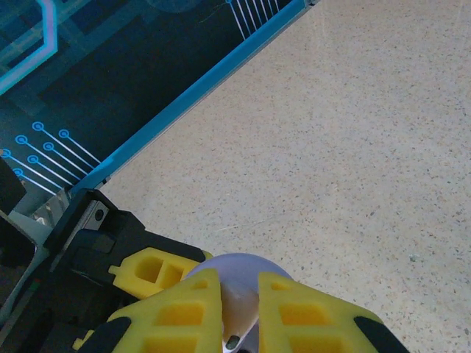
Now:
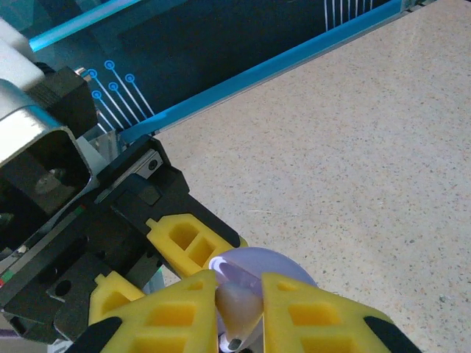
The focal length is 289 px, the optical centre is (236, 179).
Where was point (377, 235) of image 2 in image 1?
[341, 217]
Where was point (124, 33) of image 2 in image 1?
[44, 91]
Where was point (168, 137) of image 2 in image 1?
[120, 181]
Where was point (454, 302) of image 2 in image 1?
[423, 258]
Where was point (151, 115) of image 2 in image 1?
[97, 163]
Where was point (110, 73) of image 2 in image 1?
[41, 134]
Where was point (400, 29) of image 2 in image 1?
[309, 23]
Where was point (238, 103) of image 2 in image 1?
[179, 129]
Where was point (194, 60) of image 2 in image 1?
[125, 99]
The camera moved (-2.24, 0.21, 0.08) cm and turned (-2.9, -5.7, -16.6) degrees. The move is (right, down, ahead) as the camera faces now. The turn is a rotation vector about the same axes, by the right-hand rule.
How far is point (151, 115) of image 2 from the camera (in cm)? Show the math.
Same point in image 1: (97, 163)
Lens distortion: small
With the camera's turn undone = (97, 163) rotated by (2.9, 5.7, 16.6) degrees = (142, 116)
Parallax in x = 142 − 151 = -9 px, too small to triangulate
Estimated depth ≈ 64.0 cm
